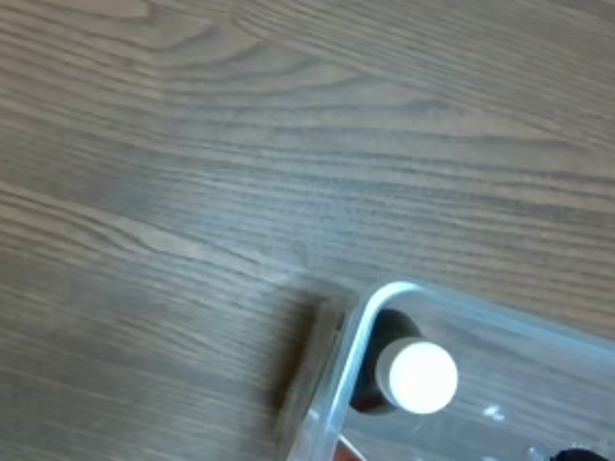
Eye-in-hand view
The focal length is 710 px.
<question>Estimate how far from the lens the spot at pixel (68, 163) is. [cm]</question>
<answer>37.9 cm</answer>
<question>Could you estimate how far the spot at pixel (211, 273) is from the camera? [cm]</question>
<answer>39.6 cm</answer>
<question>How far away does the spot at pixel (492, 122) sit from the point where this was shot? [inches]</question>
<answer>17.5 in</answer>
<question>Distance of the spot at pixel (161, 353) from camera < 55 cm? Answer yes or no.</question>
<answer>Yes</answer>
